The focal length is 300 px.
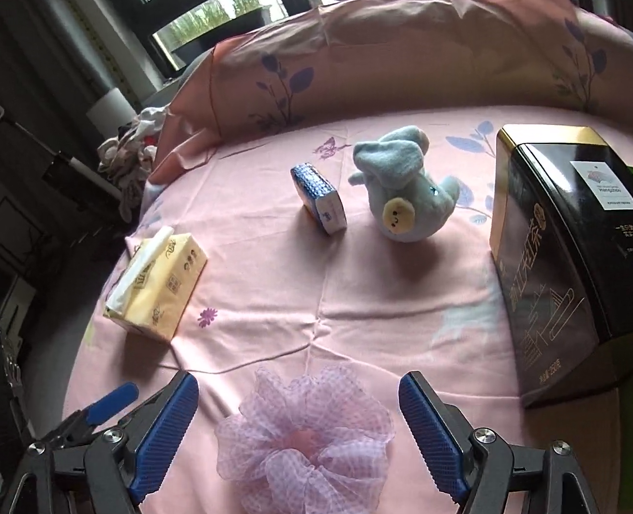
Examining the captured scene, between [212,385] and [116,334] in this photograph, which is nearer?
[212,385]

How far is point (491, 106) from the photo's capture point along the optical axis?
1.256 ft

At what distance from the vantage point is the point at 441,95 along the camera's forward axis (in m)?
0.43

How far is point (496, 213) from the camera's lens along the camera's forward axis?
20.2 centimetres

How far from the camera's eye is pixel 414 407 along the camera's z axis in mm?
97

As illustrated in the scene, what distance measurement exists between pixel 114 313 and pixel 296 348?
0.21 meters

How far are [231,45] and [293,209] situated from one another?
44.8cm

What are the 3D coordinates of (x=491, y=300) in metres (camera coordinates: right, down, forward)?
(0.142, 0.031, 0.210)

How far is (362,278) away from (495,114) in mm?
354

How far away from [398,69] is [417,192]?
0.34 metres

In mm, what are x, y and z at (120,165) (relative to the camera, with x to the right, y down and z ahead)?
(-466, -238, 588)

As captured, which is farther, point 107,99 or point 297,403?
point 107,99

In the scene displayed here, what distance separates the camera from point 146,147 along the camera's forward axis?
57.4 cm

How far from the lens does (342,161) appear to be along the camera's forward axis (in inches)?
15.38

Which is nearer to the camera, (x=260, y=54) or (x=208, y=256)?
(x=208, y=256)

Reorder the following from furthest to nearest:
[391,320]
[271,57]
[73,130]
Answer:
[73,130] → [271,57] → [391,320]

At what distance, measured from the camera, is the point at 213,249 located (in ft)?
1.20

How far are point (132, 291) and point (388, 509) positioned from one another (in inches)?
12.67

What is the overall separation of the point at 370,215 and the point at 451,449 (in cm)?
26.7

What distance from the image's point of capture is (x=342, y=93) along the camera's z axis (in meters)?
0.48

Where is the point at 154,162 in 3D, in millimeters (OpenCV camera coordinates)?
(-359, -223, 581)

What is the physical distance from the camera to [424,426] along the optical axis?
85 millimetres

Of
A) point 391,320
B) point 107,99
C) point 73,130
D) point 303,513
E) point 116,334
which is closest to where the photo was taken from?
point 303,513
